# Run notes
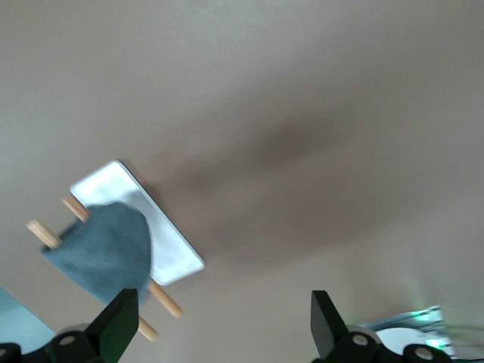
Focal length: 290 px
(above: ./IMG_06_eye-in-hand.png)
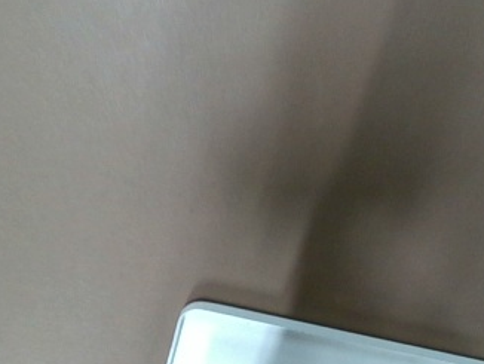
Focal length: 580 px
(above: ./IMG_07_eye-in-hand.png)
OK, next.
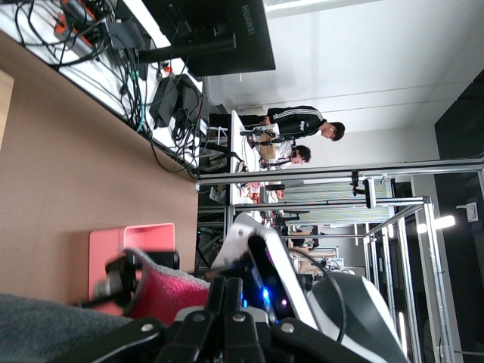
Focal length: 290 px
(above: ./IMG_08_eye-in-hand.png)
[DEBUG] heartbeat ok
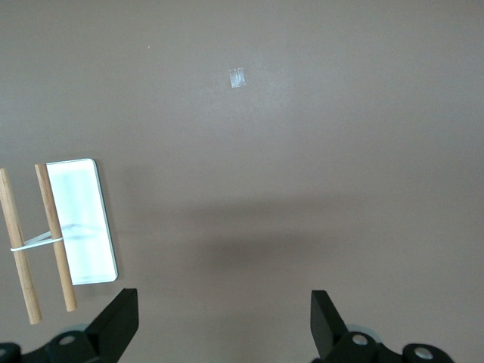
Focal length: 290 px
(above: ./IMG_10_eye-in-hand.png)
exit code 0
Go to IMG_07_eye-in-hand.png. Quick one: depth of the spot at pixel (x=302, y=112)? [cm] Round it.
26cm
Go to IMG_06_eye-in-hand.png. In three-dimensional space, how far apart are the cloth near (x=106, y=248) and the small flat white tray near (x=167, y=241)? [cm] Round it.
14cm
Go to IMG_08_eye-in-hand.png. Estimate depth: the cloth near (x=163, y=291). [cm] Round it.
19cm
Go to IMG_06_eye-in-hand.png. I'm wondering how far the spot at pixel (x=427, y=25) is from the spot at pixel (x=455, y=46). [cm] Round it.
5cm
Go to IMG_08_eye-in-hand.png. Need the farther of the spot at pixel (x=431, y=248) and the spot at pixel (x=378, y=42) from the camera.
the spot at pixel (x=378, y=42)
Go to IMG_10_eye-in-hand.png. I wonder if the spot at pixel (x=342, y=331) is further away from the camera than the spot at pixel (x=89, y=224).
no
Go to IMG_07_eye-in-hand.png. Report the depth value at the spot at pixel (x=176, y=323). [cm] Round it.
30cm
